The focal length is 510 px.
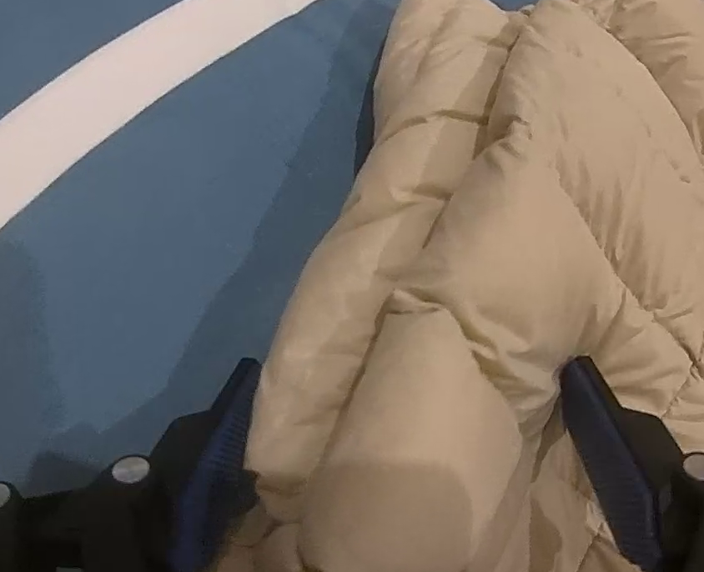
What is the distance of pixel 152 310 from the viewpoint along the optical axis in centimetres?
12.4

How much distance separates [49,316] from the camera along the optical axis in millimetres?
113

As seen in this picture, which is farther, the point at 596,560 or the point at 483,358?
the point at 596,560

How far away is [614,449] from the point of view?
0.08 m

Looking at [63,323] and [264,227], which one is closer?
[63,323]

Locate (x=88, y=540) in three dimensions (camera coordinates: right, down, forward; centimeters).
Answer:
(-4.0, 3.8, 6.2)

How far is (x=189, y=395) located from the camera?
0.12 meters

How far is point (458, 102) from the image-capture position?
128 millimetres

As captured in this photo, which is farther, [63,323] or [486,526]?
[63,323]

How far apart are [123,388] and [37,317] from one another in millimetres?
28

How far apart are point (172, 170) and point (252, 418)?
0.239 feet

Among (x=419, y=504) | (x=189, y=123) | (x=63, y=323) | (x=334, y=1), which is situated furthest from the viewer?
(x=334, y=1)

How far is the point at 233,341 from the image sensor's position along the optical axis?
0.427ft

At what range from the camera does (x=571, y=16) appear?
0.13m

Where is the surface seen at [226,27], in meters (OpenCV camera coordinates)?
(-0.044, -0.085, 0.153)

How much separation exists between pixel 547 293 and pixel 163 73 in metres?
0.12

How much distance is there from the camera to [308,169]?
0.15 meters

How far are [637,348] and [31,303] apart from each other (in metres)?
0.16

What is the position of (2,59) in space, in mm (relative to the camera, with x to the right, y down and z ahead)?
(-110, -65, 120)

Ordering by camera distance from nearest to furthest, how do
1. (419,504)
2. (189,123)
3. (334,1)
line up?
(419,504) → (189,123) → (334,1)

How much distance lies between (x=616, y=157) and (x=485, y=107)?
38mm

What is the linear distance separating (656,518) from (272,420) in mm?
74

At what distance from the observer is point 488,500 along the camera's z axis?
9.2cm
